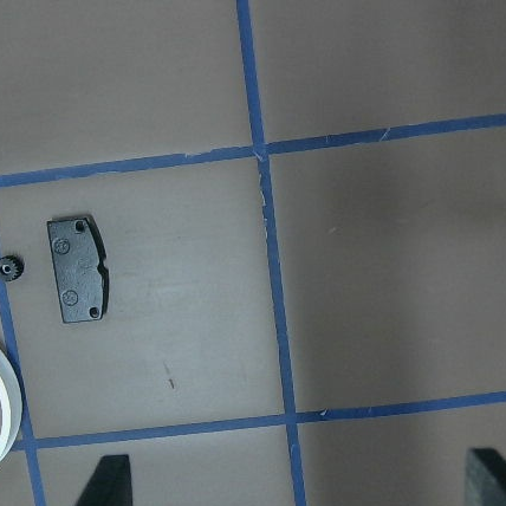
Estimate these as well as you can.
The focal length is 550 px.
Measure the sideways offset of the small black toothed bearing gear seen at 10,267 from the jaws.
[a] 8.7 inches to the left
[b] 8.7 inches to the right
a
what's the forward distance to the small black toothed bearing gear seen at 10,267 from the fingertips along the tool axis
[a] 12.2 inches
[b] 5.5 inches
[c] 59.0 inches
[d] 26.8 inches
a
